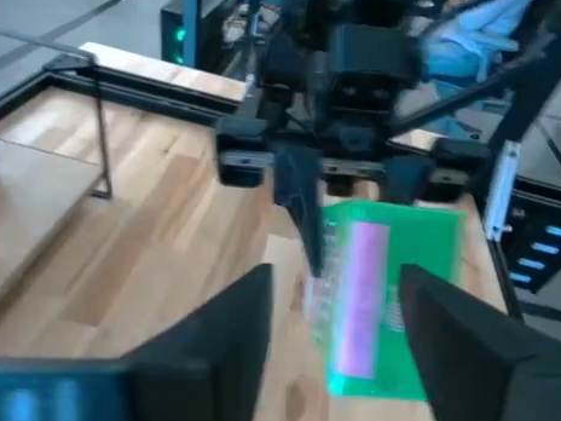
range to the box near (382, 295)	138 millimeters
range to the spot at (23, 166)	455 millimeters
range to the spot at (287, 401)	357 millimeters
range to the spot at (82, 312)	390 millimeters
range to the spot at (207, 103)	688 millimeters
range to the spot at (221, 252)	473 millimeters
